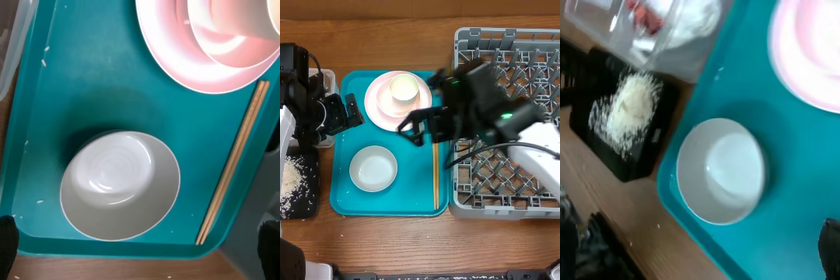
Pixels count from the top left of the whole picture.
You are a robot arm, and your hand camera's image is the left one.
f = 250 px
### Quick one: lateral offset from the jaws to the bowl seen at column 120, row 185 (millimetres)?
left by 22

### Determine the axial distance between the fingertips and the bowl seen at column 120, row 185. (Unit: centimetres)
17.1

